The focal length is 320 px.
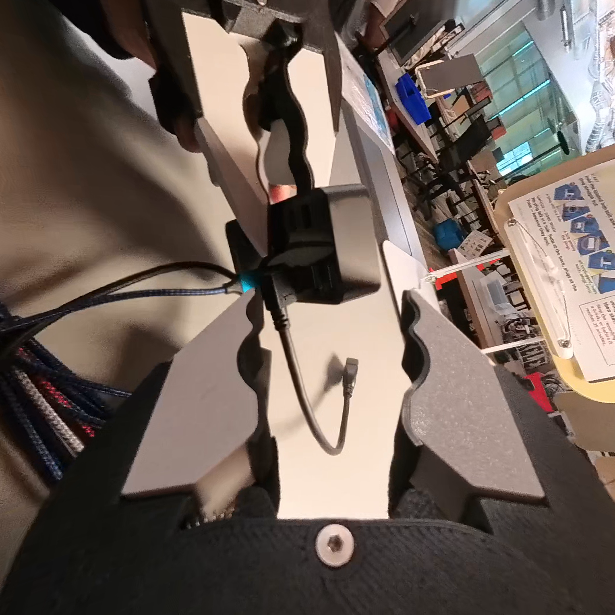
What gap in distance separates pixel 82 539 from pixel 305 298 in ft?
0.399

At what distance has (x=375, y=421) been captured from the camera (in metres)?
0.306

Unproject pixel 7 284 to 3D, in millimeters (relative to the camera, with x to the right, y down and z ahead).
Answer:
(-128, -9, 153)

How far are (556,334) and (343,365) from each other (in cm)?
29.5

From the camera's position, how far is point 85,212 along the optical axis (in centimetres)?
19.0

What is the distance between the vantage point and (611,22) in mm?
4468

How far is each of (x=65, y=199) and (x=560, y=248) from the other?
538 mm

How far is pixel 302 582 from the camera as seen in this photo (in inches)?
1.77

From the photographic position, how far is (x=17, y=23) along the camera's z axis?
0.206 meters

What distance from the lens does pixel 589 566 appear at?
0.047m

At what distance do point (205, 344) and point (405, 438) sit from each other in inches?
2.53

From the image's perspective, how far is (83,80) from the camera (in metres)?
0.223

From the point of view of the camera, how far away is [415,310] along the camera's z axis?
4.63 inches

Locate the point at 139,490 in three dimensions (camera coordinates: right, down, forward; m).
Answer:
(-0.031, 0.035, 0.063)

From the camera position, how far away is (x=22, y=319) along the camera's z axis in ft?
0.456

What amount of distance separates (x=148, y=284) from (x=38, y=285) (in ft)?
0.160

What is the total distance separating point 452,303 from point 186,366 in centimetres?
184.8

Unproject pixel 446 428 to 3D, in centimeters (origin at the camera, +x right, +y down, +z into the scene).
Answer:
(3.2, 2.8, 7.1)
